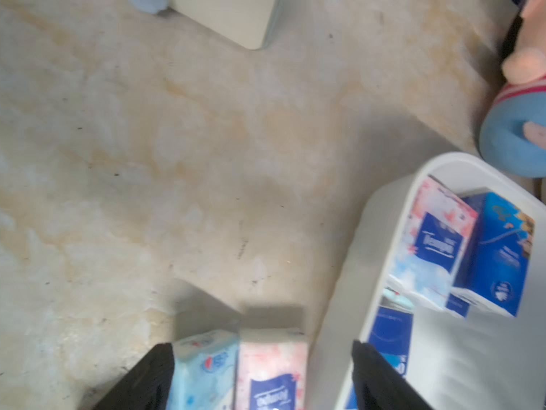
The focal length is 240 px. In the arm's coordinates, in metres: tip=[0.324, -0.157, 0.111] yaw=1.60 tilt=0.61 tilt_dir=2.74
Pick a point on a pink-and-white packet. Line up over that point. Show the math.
Pink-and-white packet: at (272, 357)
Where the gripper would land: (234, 297)
Gap right in the image ≈ 0.022 m
Gap up in the image ≈ -0.034 m
Image right, in the arm's axes = (cos(yaw), sin(yaw)) = (cos(1.60), sin(1.60)) = (-0.029, 1.000)
Image up, in the arm's axes = (-sin(yaw), cos(yaw)) = (-1.000, -0.029)
Move = gap right × image right + gap up × image up = 0.022 × (-0.029, 1.000) + (-0.034) × (-1.000, -0.029) = (0.033, 0.023) m
Target = tip + move = (0.324, -0.157) + (0.033, 0.023) = (0.357, -0.134) m
Length of the move = √(0.033² + 0.023²) = 0.040 m
Already lined up (within 0.02 m)? 0.040 ≥ 0.02, so no
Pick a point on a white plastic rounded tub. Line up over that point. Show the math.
White plastic rounded tub: at (481, 360)
Where the gripper would land: (234, 297)
Gap right in the image ≈ 0.194 m
Gap up in the image ≈ -0.051 m
Image right, in the arm's axes = (cos(yaw), sin(yaw)) = (cos(1.60), sin(1.60)) = (-0.029, 1.000)
Image up, in the arm's axes = (-sin(yaw), cos(yaw)) = (-1.000, -0.029)
Move = gap right × image right + gap up × image up = 0.194 × (-0.029, 1.000) + (-0.051) × (-1.000, -0.029) = (0.045, 0.195) m
Target = tip + move = (0.324, -0.157) + (0.045, 0.195) = (0.369, 0.038) m
Length of the move = √(0.045² + 0.195²) = 0.200 m
Already lined up (within 0.02 m)? 0.200 ≥ 0.02, so no
